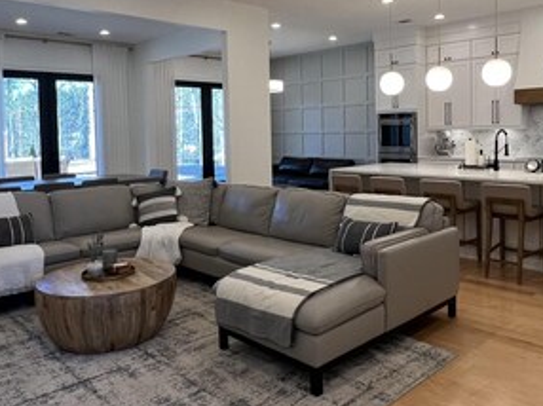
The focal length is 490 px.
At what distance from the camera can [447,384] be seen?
2854 millimetres

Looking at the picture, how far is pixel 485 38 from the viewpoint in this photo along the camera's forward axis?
23.5 ft

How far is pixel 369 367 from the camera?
3057 mm

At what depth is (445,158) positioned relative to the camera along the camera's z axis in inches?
316

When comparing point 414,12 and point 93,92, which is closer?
point 414,12

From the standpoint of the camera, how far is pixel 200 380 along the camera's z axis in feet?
9.79

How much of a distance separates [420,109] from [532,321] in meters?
5.08

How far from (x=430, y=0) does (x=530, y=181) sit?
3.11 m

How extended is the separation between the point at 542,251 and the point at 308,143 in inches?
253

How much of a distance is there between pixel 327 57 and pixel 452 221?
590 cm

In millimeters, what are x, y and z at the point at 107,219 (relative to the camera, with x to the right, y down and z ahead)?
(-1620, 120, 5081)

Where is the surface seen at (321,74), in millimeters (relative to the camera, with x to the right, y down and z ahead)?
(1094, -2752, 10123)

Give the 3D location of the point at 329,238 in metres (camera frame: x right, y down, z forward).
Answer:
(0.50, 0.26, 4.20)

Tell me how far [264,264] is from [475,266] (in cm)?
259

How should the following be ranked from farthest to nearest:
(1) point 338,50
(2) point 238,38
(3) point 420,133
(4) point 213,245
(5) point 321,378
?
(1) point 338,50, (3) point 420,133, (2) point 238,38, (4) point 213,245, (5) point 321,378

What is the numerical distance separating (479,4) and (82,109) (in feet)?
22.2

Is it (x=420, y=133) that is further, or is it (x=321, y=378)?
(x=420, y=133)

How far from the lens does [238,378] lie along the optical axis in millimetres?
2988

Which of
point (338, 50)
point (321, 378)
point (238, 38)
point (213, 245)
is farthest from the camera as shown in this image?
point (338, 50)

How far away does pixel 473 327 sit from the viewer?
3587mm

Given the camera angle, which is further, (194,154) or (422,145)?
(194,154)

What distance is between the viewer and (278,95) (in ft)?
37.1

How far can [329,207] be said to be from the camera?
4236 millimetres
